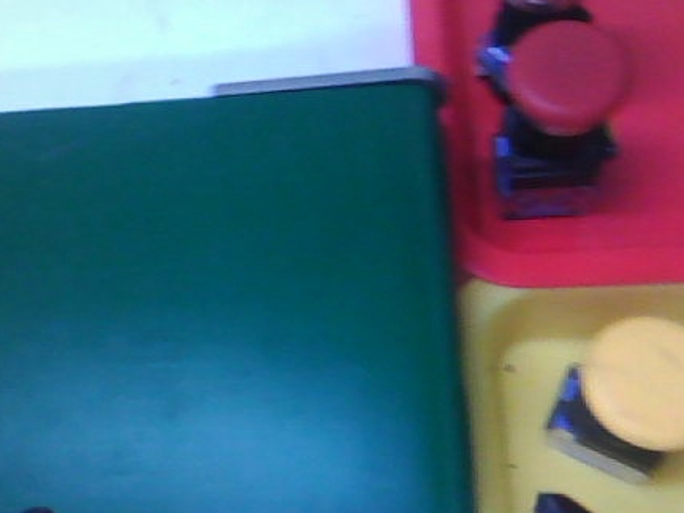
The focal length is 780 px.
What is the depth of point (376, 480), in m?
0.23
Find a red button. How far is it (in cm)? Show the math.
Position in the image: (567, 73)
Opposite edges: (520, 38), (610, 110)
Span in pixels = √((610 − 520)² + (110 − 38)²) = 115 px
True span ≈ 3.8 cm
Depth = focal length × true span ÷ span in pixels = 780 × 3.8 ÷ 115 = 25.8 cm
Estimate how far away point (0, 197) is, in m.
0.27
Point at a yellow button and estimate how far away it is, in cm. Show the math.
Position in the image: (651, 376)
Opposite edges: (625, 439), (681, 327)
Span in pixels = √((681 − 625)² + (439 − 327)²) = 125 px
True span ≈ 3.6 cm
Depth = focal length × true span ÷ span in pixels = 780 × 3.6 ÷ 125 = 22.5 cm
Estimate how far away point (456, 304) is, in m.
0.25
